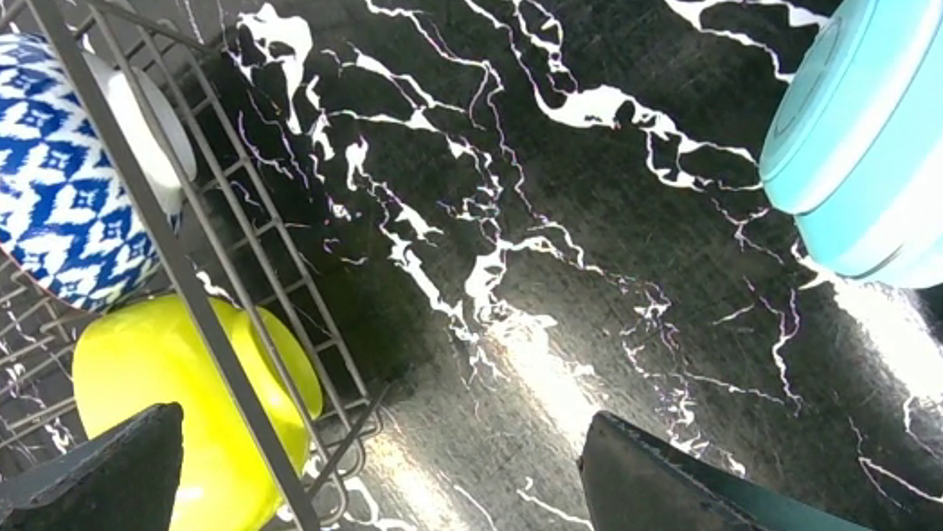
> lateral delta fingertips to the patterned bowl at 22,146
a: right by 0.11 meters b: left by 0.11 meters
b
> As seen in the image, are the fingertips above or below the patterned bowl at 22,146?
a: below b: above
a
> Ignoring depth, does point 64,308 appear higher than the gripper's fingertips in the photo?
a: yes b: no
a
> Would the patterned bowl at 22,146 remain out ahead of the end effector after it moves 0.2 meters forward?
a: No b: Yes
a
